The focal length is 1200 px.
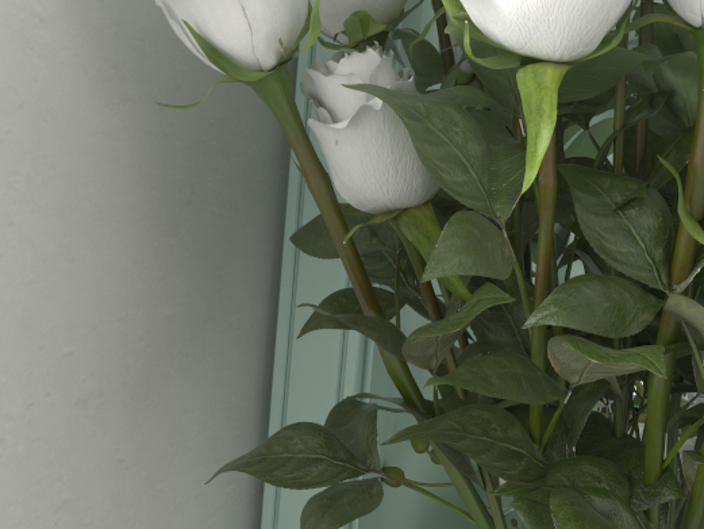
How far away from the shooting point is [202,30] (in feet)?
1.37

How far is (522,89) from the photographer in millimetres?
369

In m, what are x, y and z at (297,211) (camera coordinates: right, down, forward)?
(-0.03, -0.03, 0.67)

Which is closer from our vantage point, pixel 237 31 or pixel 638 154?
pixel 237 31

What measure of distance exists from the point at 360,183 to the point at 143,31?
0.14m

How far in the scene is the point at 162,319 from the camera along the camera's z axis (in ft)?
1.91

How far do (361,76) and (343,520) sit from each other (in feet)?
0.55

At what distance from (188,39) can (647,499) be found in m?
0.24

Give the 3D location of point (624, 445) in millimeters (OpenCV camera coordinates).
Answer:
(110, 73, 495)

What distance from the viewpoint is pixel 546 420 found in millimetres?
483

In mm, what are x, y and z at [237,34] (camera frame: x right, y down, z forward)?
(-41, -81, 417)

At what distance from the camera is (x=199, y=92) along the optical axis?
1.89 ft

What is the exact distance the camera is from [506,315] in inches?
19.5

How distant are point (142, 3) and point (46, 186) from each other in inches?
3.8

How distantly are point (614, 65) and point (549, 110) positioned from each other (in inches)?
2.8

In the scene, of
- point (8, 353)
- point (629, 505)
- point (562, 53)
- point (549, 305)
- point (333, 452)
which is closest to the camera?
point (562, 53)

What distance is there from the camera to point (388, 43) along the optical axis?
57cm

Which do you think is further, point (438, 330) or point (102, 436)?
point (102, 436)

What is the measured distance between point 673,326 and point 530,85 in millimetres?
116

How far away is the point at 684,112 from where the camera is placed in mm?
469

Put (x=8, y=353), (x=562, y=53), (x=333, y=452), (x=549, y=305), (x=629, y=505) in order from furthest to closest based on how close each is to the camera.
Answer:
(x=333, y=452) > (x=8, y=353) > (x=629, y=505) > (x=549, y=305) > (x=562, y=53)

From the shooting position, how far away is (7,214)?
1.51ft

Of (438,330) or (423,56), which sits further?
(423,56)
